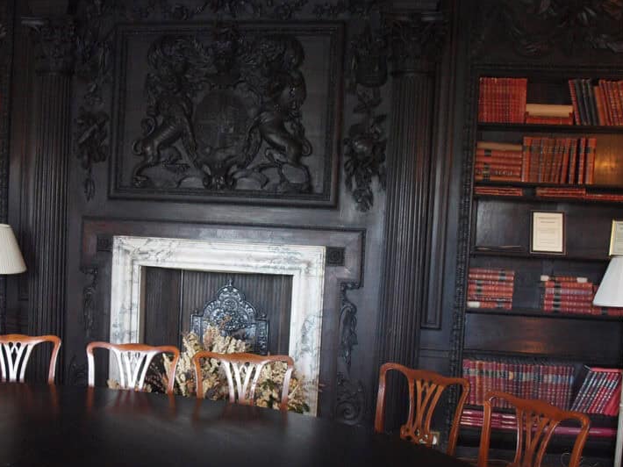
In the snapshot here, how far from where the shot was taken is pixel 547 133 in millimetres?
4246

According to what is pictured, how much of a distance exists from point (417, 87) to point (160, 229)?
182 cm

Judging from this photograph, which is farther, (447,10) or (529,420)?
(447,10)

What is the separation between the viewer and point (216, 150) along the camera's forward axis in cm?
416

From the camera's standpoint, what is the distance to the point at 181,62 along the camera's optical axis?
419cm

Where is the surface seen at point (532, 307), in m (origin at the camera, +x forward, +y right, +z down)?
(4.22, 1.39, 0.47)

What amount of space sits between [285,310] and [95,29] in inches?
87.6

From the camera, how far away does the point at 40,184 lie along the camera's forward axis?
4178 millimetres

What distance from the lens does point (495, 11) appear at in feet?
13.3

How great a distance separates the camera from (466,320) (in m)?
4.25

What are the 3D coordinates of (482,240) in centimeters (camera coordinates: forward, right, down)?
(430, 109, 5)

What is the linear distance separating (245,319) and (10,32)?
8.18 ft

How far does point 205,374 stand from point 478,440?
1.83 meters

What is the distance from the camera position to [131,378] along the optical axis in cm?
282

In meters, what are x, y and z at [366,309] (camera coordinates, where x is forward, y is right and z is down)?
(4.06, 0.34, 0.47)

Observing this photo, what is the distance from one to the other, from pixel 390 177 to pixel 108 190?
183 cm

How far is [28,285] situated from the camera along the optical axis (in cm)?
422

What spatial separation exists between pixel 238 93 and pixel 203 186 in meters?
0.63

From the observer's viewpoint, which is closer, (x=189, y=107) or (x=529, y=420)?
(x=529, y=420)

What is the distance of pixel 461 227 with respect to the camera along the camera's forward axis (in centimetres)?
403

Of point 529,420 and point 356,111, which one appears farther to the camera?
point 356,111
